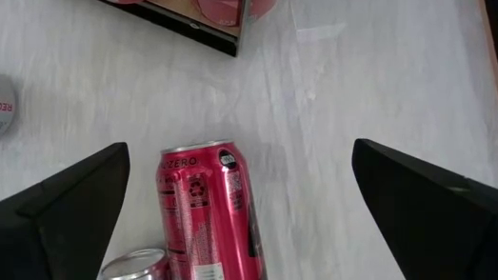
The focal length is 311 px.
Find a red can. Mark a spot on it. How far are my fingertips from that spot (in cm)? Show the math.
Where the fingertips would meet: at (241, 161), depth ≈ 10.9 cm
Red can: at (204, 208), depth ≈ 18.4 cm
Forward = object depth - fingertip depth = 18.4 - 10.9 = 7.5 cm
Right of the fingertips ≈ -1.5 cm
Down from the fingertips ≈ 4.1 cm
Straight-line distance = sqrt(forward^2 + right^2 + down^2) = sqrt(7.5^2 + (-1.5)^2 + 4.1^2) = 8.7 cm
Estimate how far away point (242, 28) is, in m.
0.198
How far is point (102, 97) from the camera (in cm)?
26.1
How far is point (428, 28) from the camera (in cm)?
25.6
